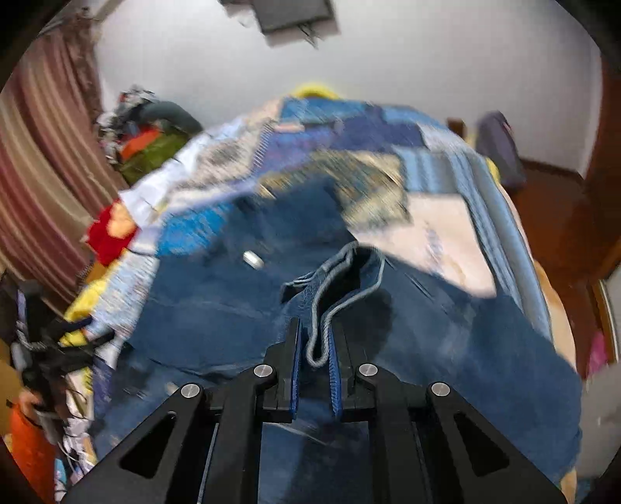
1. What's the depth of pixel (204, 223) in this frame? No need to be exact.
44 centimetres from the camera.
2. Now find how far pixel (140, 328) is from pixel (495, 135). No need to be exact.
Estimated: 169 centimetres.
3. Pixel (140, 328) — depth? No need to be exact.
Estimated at 34 centimetres.
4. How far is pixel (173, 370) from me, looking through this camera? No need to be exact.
About 24 centimetres.
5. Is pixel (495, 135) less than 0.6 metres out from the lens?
No.
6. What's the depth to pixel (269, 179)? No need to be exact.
Looks like 40 centimetres.
